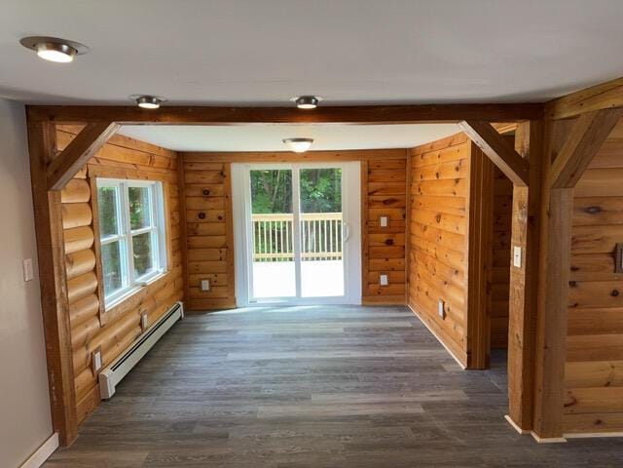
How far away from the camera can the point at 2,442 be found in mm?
1922

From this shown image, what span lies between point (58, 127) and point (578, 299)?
330cm

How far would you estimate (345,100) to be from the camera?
2.09 m

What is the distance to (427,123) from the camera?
7.65ft

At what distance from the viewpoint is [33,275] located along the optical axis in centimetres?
216

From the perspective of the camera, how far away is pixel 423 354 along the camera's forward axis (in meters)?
3.56

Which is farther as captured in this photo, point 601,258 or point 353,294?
point 353,294

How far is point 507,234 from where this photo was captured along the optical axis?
3664 mm

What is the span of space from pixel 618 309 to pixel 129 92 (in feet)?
9.54

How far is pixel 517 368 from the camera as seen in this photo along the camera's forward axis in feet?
7.86

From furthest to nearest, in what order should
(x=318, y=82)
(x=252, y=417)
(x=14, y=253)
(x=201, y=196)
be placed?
(x=201, y=196) > (x=252, y=417) > (x=14, y=253) > (x=318, y=82)

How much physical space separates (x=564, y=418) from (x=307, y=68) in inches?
96.4

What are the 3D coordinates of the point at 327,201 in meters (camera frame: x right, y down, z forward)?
(0.21, -0.42, 5.10)

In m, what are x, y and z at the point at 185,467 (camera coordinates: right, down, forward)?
(-0.69, 1.27, 2.14)

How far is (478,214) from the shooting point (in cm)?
311

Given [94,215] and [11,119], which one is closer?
[11,119]

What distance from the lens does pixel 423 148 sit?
439 cm

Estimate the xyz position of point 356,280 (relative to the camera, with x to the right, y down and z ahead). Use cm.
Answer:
(59, 60, 512)

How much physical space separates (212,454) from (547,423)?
195 centimetres

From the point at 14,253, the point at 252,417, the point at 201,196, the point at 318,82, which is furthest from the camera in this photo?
the point at 201,196

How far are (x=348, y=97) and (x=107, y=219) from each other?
2.30 metres

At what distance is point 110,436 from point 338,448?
1401 millimetres

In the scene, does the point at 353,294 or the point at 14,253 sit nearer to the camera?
the point at 14,253
